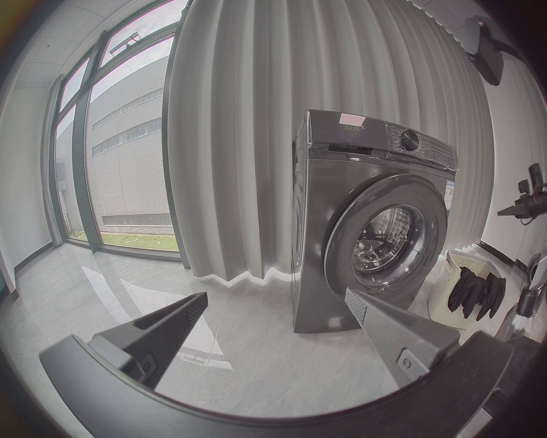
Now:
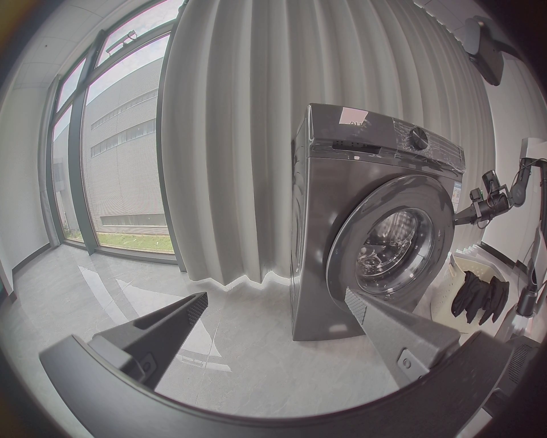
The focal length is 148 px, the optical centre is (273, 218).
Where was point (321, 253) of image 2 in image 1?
[320, 247]
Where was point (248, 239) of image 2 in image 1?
[250, 236]
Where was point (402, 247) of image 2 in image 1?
[397, 242]
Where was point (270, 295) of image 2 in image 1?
[272, 290]
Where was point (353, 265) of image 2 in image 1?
[349, 259]
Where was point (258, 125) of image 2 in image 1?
[260, 127]
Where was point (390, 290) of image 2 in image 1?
[385, 283]
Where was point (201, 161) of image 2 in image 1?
[206, 161]
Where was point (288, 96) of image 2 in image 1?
[289, 99]
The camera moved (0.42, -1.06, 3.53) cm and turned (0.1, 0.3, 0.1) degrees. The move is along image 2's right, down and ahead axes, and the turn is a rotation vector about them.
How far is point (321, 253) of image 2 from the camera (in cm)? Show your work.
In image 1: (320, 247)
Lens distortion: small
Without the rotation = (320, 247) rotated by (-0.1, -0.3, -0.1) degrees = (319, 247)
Disparity in y = 247 - 253 = -6 px, too small to triangulate
Depth ≈ 37.3 cm
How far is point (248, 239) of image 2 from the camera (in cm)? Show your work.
In image 1: (250, 236)
Lens distortion: small
Without the rotation = (250, 236) rotated by (-0.1, -0.3, -0.1) degrees = (249, 236)
Disparity in y = 236 - 239 = -3 px, too small to triangulate
Depth ≈ 80.3 cm
